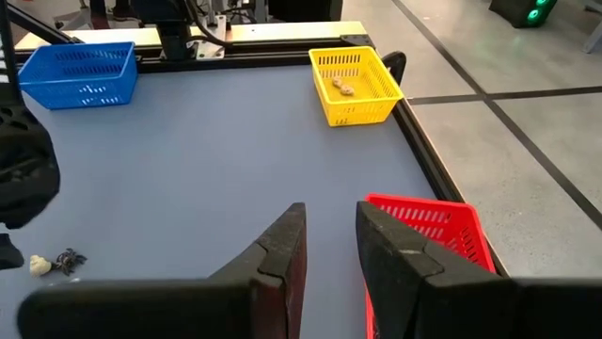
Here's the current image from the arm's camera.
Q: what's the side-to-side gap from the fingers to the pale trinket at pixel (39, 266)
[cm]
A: left 27.4
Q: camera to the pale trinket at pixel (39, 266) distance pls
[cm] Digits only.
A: 30.5
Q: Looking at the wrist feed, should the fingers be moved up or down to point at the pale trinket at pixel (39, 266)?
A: down
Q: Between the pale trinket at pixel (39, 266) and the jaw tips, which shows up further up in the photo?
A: the jaw tips
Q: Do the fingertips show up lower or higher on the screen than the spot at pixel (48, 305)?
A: higher
